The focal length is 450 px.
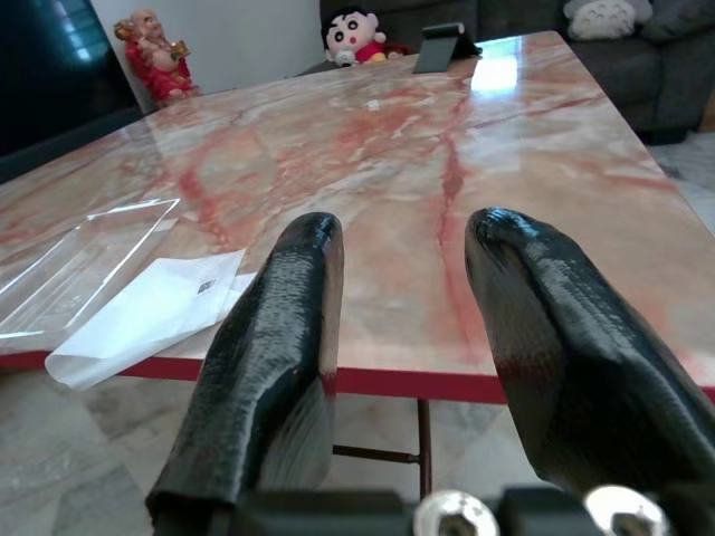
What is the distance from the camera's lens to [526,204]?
307 millimetres

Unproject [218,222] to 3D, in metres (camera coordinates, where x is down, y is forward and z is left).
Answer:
(-0.034, 0.393, 0.116)

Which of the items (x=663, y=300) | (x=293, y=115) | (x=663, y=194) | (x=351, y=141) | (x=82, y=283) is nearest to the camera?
(x=663, y=300)

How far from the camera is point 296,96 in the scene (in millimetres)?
819

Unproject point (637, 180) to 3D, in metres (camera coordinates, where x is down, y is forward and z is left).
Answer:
(-0.056, 0.306, -0.193)

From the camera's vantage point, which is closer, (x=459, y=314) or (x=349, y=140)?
(x=459, y=314)

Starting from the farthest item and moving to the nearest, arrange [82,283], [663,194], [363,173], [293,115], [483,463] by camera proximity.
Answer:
[483,463] > [293,115] > [363,173] > [82,283] > [663,194]

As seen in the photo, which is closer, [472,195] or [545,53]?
[472,195]

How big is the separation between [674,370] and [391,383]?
0.16 m

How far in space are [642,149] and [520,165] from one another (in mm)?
89

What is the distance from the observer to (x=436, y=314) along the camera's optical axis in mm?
234

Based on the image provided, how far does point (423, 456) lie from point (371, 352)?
2.099 ft

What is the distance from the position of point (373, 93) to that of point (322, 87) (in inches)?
6.91

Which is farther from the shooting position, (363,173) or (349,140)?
(349,140)

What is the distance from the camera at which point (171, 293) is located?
0.989 ft

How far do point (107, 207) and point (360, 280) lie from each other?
1.196 ft

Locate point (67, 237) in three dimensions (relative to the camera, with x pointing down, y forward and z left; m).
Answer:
(-0.024, 0.441, 0.276)

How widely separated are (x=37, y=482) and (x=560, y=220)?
1.34 meters

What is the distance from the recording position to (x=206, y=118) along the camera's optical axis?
82.0 cm

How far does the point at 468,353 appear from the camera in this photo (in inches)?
8.15

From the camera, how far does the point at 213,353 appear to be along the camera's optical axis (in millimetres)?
64

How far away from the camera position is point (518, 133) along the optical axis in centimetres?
42.3

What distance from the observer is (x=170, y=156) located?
639 mm
